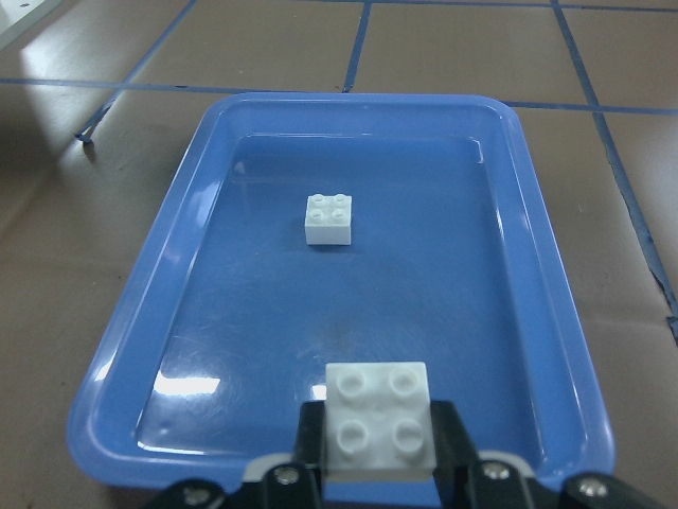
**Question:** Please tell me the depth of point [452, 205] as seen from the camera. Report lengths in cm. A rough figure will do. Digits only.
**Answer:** 37

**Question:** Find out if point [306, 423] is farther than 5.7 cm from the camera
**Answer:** yes

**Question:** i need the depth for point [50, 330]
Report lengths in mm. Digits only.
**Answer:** 309

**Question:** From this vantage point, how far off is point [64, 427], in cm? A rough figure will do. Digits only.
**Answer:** 27

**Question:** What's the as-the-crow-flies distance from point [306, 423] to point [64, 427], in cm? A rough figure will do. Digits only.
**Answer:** 19

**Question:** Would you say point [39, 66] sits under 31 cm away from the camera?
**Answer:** no

